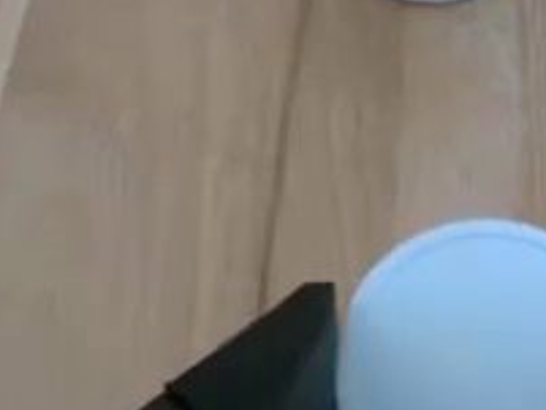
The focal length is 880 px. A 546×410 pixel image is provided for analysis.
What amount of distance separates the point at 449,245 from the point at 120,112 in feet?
0.386

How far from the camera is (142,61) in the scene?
8.27 inches

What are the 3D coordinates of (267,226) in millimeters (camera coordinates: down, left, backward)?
(4, 0, -187)

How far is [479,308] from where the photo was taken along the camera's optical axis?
10.0cm

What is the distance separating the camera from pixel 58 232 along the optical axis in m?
0.197

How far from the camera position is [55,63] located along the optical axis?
0.215 m

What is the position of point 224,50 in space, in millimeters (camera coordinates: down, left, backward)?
(-36, 11, -207)

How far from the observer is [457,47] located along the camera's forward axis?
0.639 feet

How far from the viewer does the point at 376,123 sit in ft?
0.627

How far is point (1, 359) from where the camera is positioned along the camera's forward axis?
0.615ft

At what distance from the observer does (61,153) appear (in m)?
0.205

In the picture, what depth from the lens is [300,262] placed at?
0.598ft

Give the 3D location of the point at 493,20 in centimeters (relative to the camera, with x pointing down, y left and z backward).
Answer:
(-4.3, -5.1, -19.5)

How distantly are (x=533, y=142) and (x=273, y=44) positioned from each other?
65mm

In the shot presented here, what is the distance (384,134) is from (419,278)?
0.090m

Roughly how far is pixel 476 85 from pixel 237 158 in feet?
0.180
